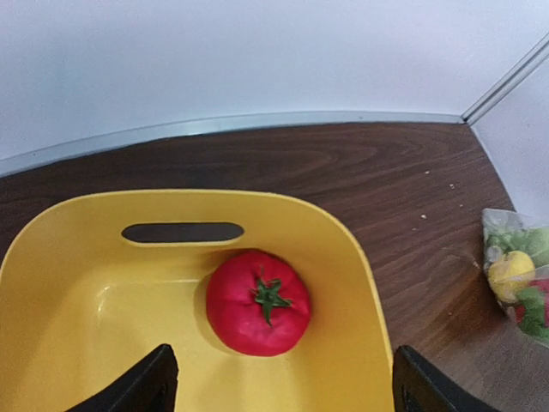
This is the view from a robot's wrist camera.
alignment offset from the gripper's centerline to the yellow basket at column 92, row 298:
left by 0.154 meters, down by 0.053 meters
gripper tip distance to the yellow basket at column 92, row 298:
0.182 meters
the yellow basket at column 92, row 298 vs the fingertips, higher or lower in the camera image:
higher
